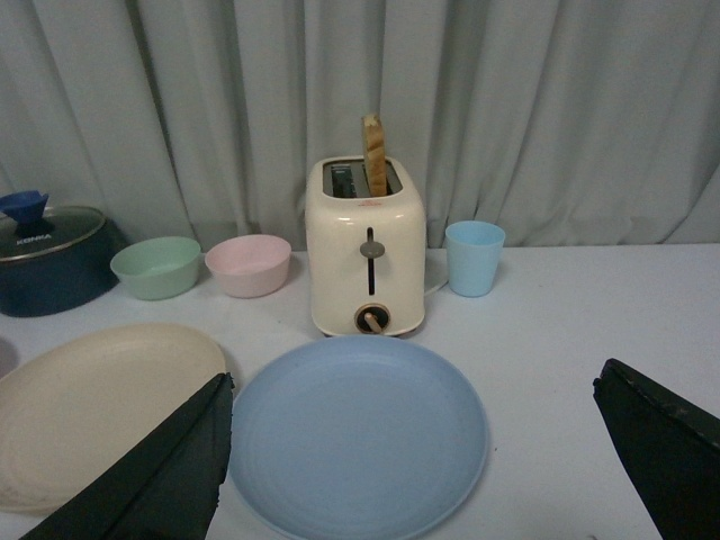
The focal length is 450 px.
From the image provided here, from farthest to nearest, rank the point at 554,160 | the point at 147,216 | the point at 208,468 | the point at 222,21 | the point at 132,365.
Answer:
1. the point at 147,216
2. the point at 554,160
3. the point at 222,21
4. the point at 132,365
5. the point at 208,468

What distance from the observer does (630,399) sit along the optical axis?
0.283 feet

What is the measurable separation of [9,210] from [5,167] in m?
0.111

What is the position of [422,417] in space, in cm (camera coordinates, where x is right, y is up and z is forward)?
(5.9, -13.5, 42.5)

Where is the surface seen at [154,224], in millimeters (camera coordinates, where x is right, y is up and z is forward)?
(-320, 79, 693)

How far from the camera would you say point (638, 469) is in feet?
0.284

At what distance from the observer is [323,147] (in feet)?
2.020

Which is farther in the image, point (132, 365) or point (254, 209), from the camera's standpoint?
point (254, 209)

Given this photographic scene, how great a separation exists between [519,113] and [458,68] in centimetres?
10.0

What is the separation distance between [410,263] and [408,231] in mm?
39

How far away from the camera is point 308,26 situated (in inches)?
20.86

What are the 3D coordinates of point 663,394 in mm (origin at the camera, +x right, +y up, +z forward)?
(56, -22, 81)

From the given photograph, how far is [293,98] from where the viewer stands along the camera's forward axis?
1.921ft

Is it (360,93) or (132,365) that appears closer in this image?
(132,365)

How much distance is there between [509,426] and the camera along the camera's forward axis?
417 millimetres

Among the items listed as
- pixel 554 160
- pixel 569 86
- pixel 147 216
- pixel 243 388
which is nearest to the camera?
pixel 243 388

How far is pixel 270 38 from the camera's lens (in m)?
0.538

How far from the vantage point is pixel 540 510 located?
0.345 m

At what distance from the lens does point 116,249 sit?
69.5 centimetres

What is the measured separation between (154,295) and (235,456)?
0.318 meters

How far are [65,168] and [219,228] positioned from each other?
0.748 ft

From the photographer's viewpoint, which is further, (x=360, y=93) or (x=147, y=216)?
(x=147, y=216)

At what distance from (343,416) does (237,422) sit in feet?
0.322
